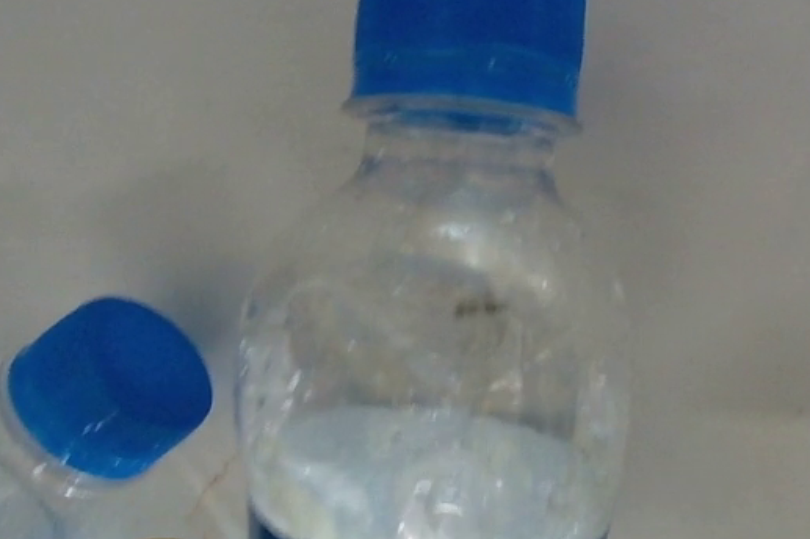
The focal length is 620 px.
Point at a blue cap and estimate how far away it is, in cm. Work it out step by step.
Pixel: (112, 387)
Opposite edges: (41, 445), (180, 330)
Size in pixels = sqrt((180 - 41)^2 + (445 - 330)^2) = 180 px
Physical size: about 3.0 cm
Distance = focal length * physical size / size in pixels = 620 * 3.0 / 180 = 10.3 cm
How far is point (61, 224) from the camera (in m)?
0.128
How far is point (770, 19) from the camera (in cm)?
9.2
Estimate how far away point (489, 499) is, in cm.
7.3
